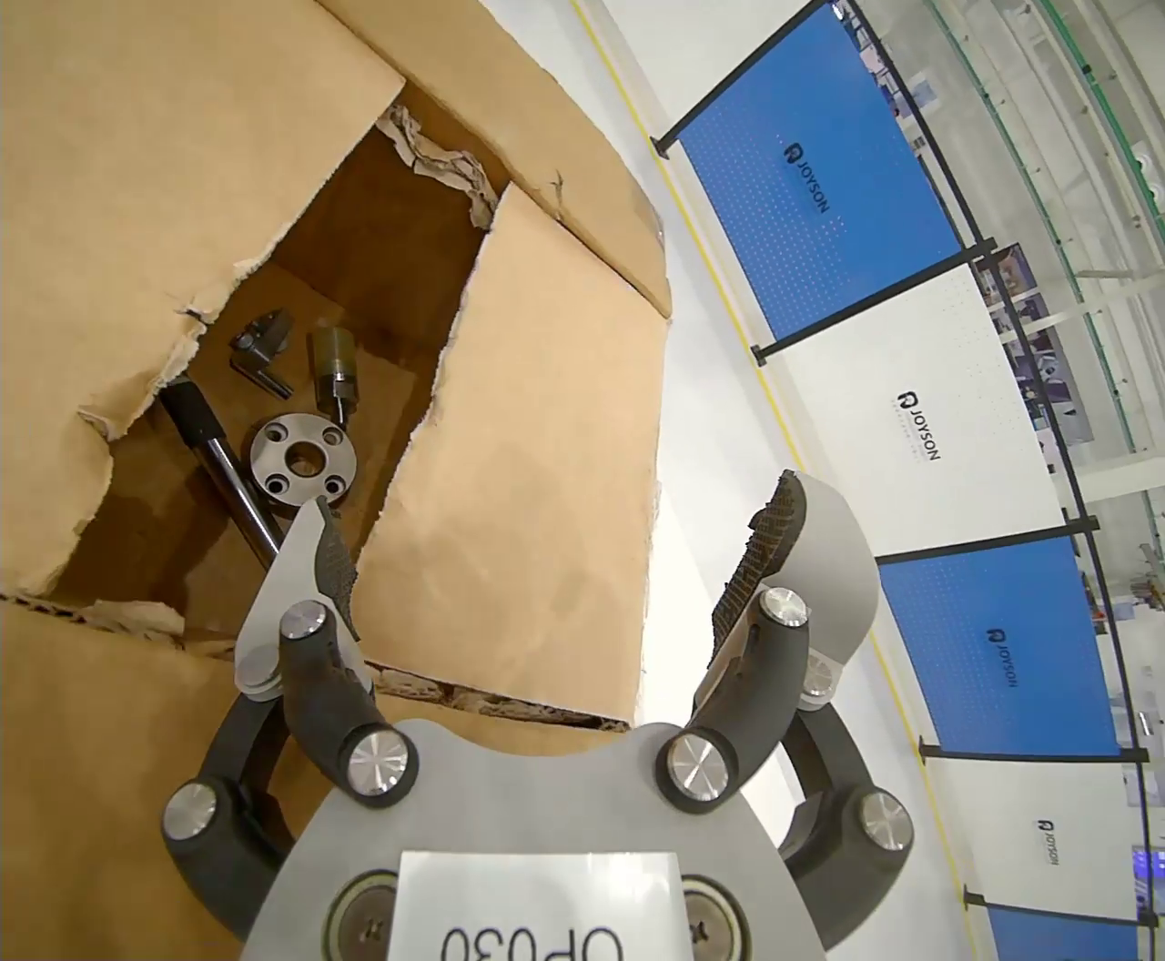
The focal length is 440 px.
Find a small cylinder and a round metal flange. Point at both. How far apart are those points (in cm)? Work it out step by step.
Small cylinder: at (334, 359), depth ~ 27.6 cm
Round metal flange: at (301, 458), depth ~ 25.8 cm
Gap across the image ~ 6.3 cm
Depth gap = 27.6 - 25.8 = 1.8 cm
Total distance = sqrt(gap across the image**2 + depth gap**2) = sqrt(6.3**2 + 1.8**2) = 6.6 cm
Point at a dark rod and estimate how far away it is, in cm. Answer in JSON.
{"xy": [217, 454], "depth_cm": 21.3}
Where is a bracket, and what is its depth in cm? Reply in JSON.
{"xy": [260, 345], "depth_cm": 25.5}
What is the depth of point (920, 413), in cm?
213.3
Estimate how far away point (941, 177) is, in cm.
182.0
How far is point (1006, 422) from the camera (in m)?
1.917
